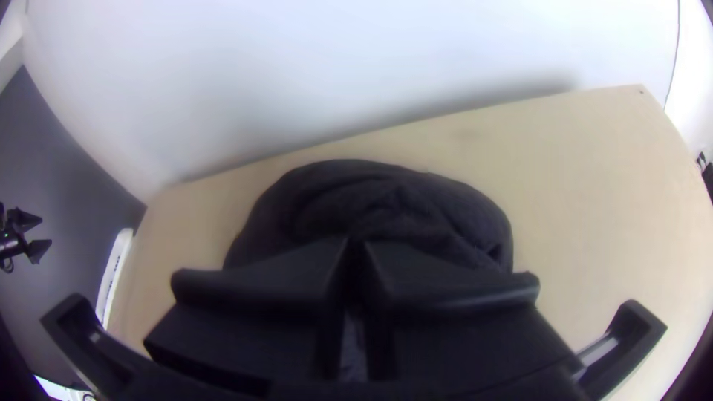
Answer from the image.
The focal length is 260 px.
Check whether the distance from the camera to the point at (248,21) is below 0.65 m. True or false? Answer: True
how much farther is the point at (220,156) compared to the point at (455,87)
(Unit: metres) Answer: About 0.24 m
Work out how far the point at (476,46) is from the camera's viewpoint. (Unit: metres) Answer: About 0.32 m
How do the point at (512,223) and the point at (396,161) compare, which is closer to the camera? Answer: The point at (512,223)
